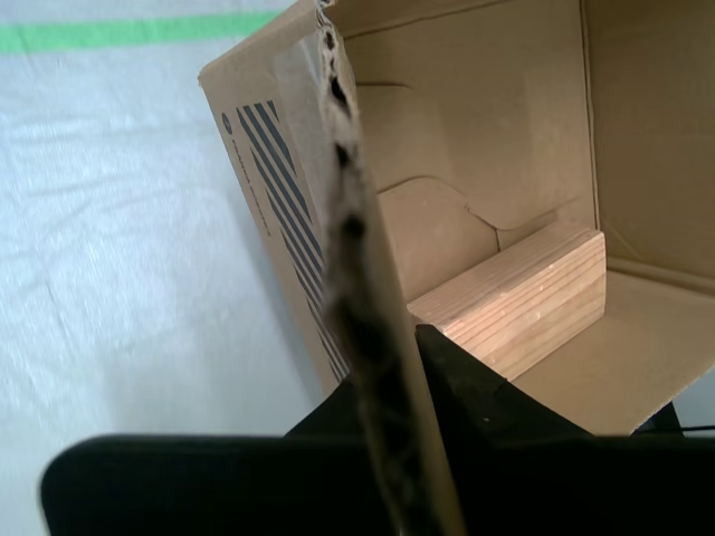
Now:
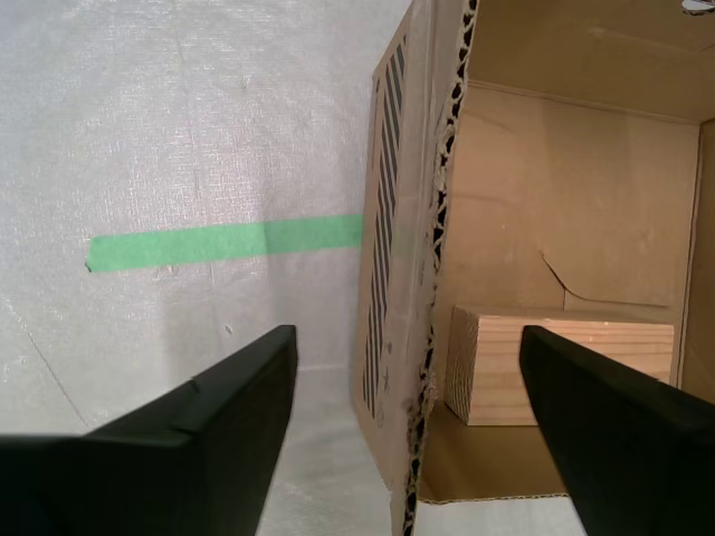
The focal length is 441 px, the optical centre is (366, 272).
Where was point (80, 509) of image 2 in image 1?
on the gripper
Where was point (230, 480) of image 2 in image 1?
on the gripper
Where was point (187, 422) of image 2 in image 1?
on the gripper
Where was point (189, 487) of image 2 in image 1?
on the gripper
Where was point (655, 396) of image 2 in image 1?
on the gripper
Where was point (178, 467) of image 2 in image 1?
on the gripper
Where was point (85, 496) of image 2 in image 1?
on the gripper
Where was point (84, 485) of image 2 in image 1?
on the gripper
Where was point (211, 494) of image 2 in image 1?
on the gripper
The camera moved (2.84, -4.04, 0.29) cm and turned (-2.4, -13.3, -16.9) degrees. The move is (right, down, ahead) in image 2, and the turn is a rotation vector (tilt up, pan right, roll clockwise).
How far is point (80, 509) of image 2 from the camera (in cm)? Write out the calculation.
Same point in image 1: it moves with the camera, so can't triangulate
Depth ≈ 3.7 cm
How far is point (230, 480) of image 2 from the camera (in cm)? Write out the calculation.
Same point in image 1: it moves with the camera, so can't triangulate
Depth ≈ 6.5 cm
